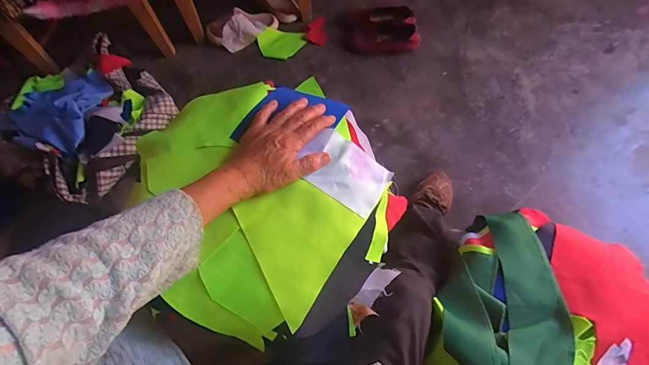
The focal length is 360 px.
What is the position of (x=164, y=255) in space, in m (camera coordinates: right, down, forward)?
(-0.152, 0.069, 0.337)

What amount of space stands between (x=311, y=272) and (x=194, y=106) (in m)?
0.295

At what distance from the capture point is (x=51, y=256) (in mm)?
286

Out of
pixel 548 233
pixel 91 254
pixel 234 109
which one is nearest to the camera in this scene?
pixel 91 254

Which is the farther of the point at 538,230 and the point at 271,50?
the point at 271,50

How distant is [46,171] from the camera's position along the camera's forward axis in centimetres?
88.4

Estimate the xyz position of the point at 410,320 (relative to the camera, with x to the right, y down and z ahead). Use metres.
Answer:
(0.105, 0.169, 0.437)

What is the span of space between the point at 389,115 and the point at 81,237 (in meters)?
0.842

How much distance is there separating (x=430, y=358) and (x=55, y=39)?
128.9 centimetres

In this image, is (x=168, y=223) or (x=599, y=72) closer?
(x=168, y=223)

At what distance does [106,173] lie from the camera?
2.937 feet

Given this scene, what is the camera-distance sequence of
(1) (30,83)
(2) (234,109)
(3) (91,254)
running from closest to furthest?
1. (3) (91,254)
2. (2) (234,109)
3. (1) (30,83)

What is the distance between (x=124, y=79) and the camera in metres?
0.963

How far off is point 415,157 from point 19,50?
3.871 feet

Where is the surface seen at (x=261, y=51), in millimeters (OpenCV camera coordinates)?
(-192, -398, 1080)

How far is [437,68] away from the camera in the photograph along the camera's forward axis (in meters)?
1.051

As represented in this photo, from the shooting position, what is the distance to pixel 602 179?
909mm

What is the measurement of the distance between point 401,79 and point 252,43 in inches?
18.42

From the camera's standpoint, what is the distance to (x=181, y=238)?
1.167 ft

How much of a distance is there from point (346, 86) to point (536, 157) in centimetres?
55.4

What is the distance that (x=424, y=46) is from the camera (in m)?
1.078

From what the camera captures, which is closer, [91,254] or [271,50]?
[91,254]

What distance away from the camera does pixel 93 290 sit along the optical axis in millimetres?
296
